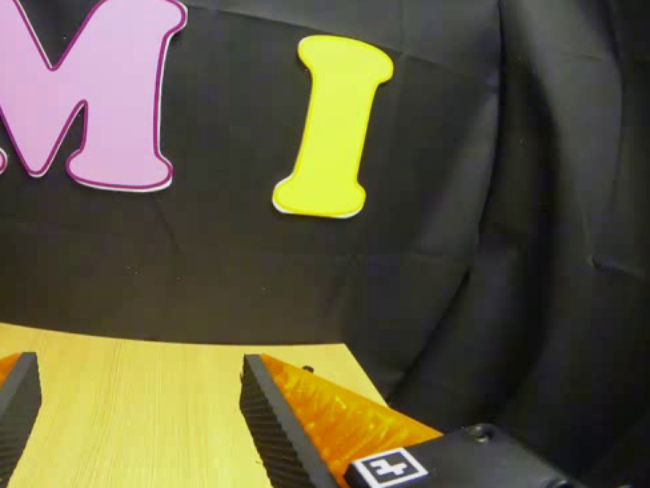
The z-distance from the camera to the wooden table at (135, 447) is 43.5 cm.
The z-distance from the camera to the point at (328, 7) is 52.6 cm.
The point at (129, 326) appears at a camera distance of 62.9 cm.
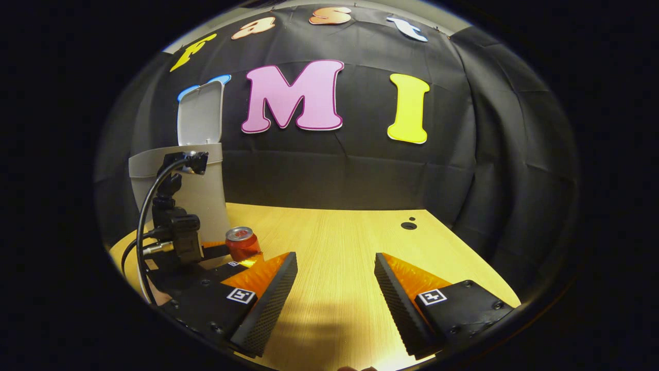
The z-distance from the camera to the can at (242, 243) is 21.8 cm.
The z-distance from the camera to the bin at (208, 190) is 24.9 cm.
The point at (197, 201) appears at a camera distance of 22.1 cm.
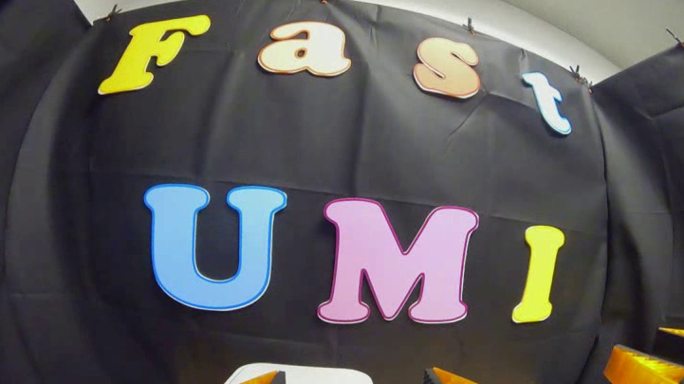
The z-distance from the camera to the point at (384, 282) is 63.4 cm.
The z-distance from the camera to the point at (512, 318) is 63.5 cm.
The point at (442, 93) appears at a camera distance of 75.0 cm.
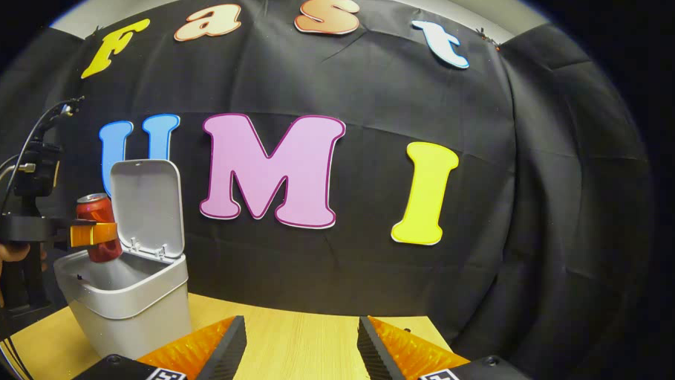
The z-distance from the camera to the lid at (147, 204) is 31.2 cm.
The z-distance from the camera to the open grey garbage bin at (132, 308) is 17.3 cm.
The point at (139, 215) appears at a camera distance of 31.5 cm.
